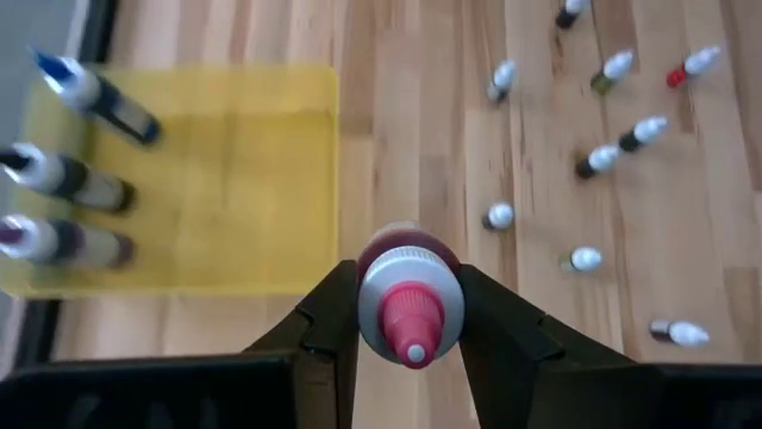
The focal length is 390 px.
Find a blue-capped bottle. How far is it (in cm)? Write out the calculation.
Location: (86, 91)
Edge pixels: (84, 112), (105, 80)
Span in pixels = √((105 - 84)² + (112 - 80)²) = 38 px
Actual span ≈ 3.0 cm
Depth = focal length · actual span / span in pixels = 390 · 3.0 / 38 = 30.8 cm
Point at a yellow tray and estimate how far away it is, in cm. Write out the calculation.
Location: (231, 227)
Edge pixels: (166, 70), (170, 291)
Span in pixels = √((170 - 166)² + (291 - 70)²) = 221 px
Actual span ≈ 19.1 cm
Depth = focal length · actual span / span in pixels = 390 · 19.1 / 221 = 33.7 cm
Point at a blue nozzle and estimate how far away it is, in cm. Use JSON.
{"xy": [51, 64], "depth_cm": 26.4}
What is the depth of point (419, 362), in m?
0.07
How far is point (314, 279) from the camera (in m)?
0.34
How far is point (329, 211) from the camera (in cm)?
35.5
